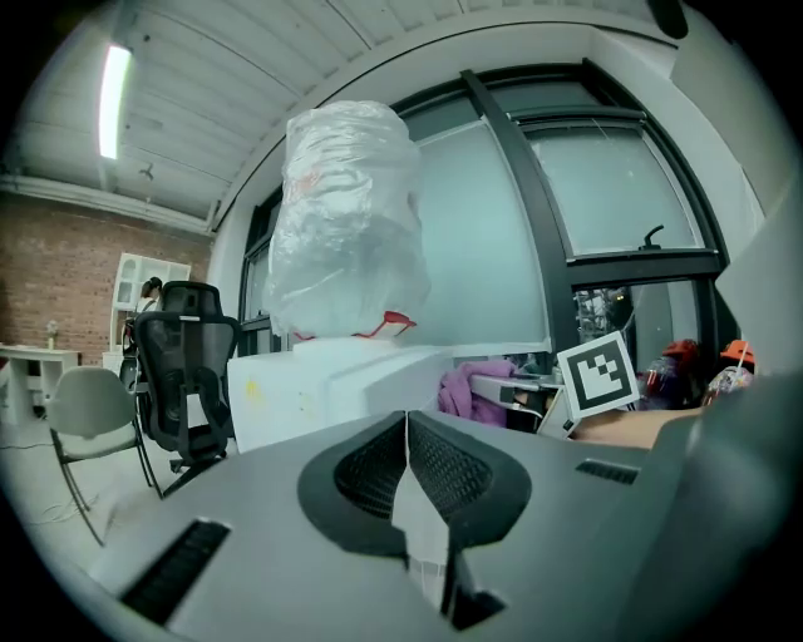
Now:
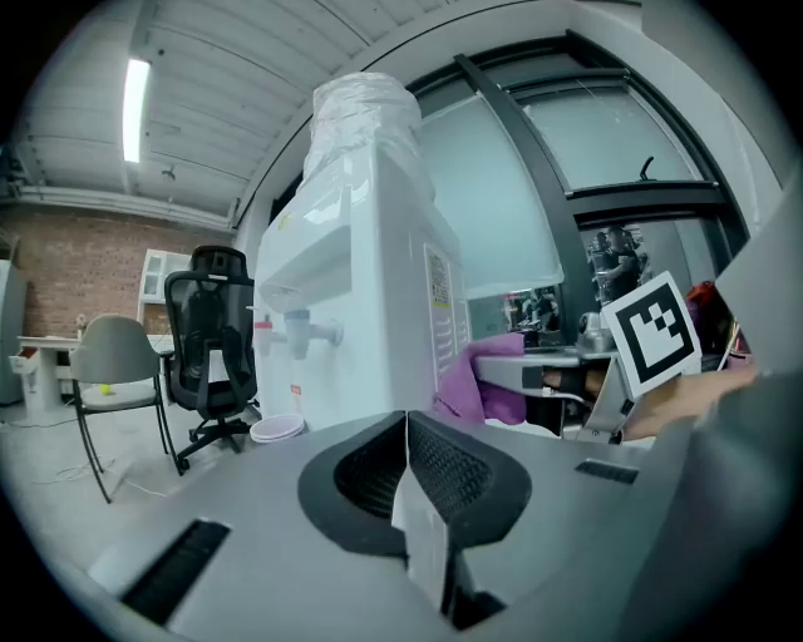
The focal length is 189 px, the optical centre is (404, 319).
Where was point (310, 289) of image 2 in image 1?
hidden
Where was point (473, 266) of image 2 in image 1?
[460, 323]
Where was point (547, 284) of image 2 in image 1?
[534, 350]
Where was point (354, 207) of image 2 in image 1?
hidden
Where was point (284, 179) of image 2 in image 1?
[267, 186]
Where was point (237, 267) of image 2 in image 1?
[211, 304]
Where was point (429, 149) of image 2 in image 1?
[424, 179]
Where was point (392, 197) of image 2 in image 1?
hidden
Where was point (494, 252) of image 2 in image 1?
[484, 311]
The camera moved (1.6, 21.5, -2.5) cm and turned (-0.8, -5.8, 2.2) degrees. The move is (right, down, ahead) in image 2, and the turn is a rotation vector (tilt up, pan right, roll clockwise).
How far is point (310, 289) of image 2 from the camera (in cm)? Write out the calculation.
Same point in image 1: hidden, so can't triangulate
Depth by eye ≈ 22.7 cm
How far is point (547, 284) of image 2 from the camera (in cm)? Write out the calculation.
Same point in image 1: (534, 350)
Lens distortion: too large to triangulate
Depth by eye ≈ 58.6 cm
